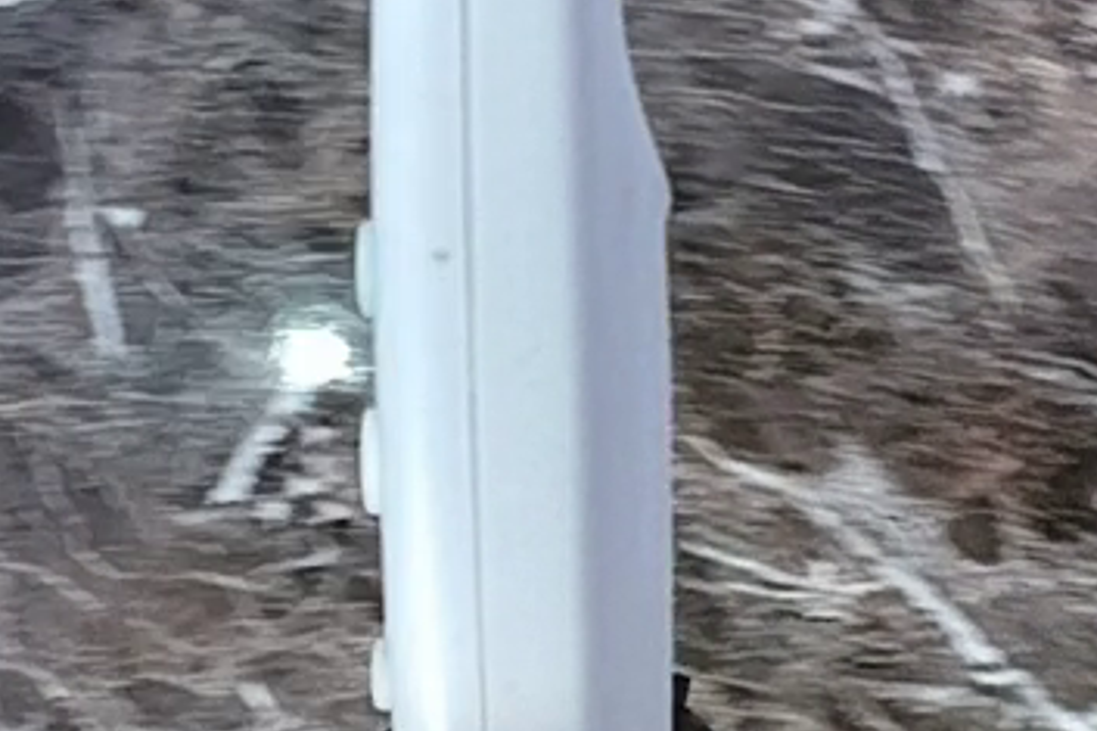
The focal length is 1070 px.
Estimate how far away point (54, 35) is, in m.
0.323
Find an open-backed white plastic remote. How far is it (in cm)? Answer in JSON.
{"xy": [514, 281], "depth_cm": 6.6}
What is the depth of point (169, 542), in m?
0.263
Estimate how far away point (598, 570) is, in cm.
6.5
